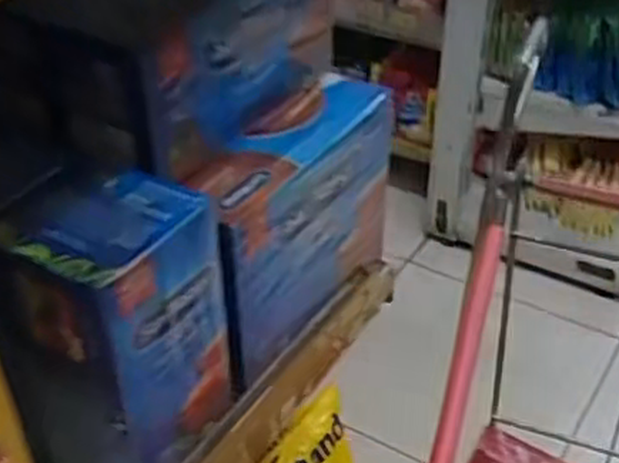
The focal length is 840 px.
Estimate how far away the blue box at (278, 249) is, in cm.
39.0
